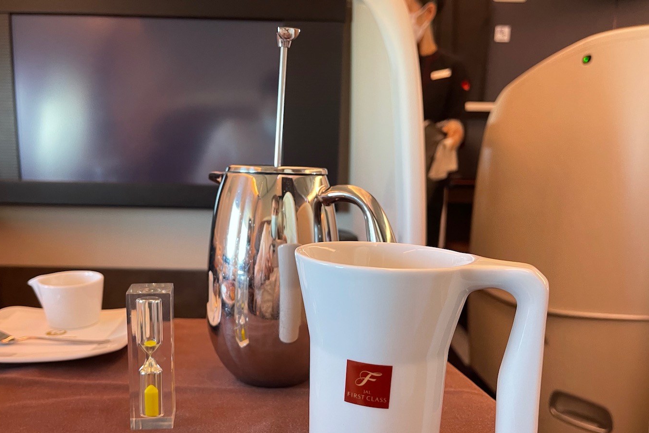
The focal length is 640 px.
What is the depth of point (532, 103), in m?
0.714
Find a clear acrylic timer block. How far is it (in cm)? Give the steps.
Pixel: (151, 356)
Edge pixels: (150, 283), (151, 428)
Span in the image = √((151 − 150)² + (428 − 283)²) = 145 px
Physical span ≈ 8.9 cm
Distance = focal length × physical span ÷ span in the image = 640 × 8.9 ÷ 145 = 39.3 cm
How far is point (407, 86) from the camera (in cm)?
53.5
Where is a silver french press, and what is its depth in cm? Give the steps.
Pixel: (268, 258)
Edge pixels: (248, 383), (297, 30)
Span in the image = √((297 − 248)² + (383 − 30)²) = 356 px
Physical span ≈ 23.3 cm
Distance = focal length × physical span ÷ span in the image = 640 × 23.3 ÷ 356 = 41.9 cm
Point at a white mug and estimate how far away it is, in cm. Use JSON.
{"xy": [408, 365], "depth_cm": 30.9}
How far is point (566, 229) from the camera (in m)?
0.673
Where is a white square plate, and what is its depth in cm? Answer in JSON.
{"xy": [35, 347], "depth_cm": 49.6}
